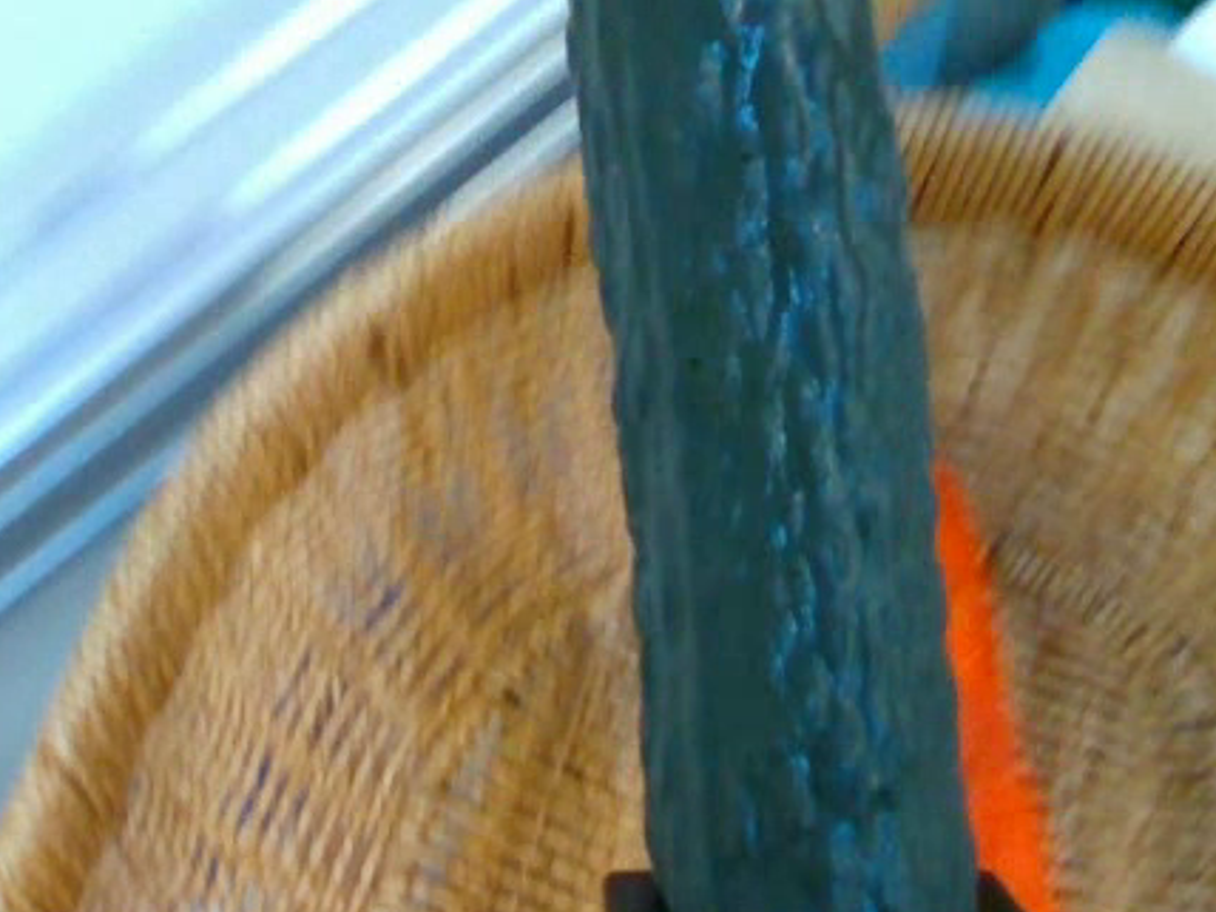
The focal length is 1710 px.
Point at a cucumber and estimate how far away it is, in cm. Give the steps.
Pixel: (777, 563)
Endpoints: (637, 621), (942, 590)
Size in the image = sqrt((942 - 637)**2 + (621 - 590)**2) = 307 px
True size ~ 2.8 cm
Distance = focal length * true size / size in the image = 1710 * 2.8 / 307 = 15.6 cm
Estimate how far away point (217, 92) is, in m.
0.456
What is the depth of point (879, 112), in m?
0.153
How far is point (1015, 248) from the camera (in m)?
0.319
